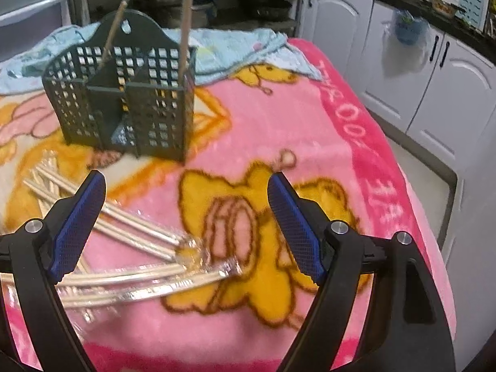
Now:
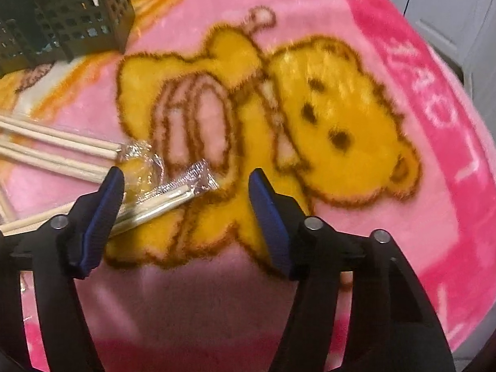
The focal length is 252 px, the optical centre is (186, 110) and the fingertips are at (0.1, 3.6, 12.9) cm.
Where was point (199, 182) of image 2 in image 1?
[230, 268]
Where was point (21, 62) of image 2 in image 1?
[92, 141]
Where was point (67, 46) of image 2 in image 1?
[140, 147]
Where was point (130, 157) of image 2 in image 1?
[188, 247]
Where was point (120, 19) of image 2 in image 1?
[186, 138]
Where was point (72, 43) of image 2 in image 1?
[145, 147]
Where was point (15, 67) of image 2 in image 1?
[84, 142]
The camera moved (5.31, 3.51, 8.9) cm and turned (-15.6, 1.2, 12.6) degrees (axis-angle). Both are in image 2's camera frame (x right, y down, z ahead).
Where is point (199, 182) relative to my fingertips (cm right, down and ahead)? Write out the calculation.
Same point in image 1: (230, 268)
Lens distortion: too large to triangulate
Depth by eye ~ 13.5 cm
Right of the camera = (x - centre x) * depth / focal length = (199 - 186) * 13.5 / 252 = 0.7 cm
Down from the camera = (y - centre y) * depth / focal length = (182 - 110) * 13.5 / 252 = 3.9 cm
Offset = (right, down, depth) - fingertips = (0.7, 3.9, 13.5) - (0.1, 3.6, 12.9) = (0.6, 0.3, 0.6) cm
Between the fingers? yes
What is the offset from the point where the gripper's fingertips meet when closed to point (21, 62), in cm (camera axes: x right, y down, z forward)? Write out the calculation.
Same point in image 1: (92, 141)
Lens distortion: too large to triangulate
Depth by eye ~ 23.0 cm
Right of the camera ~ -18.2 cm
Down from the camera ~ -5.4 cm
Offset = (right, down, depth) - fingertips = (-18.2, -5.4, 23.0) - (0.1, 3.6, 12.9) = (-18.3, -9.0, 10.1) cm
Between the fingers? no
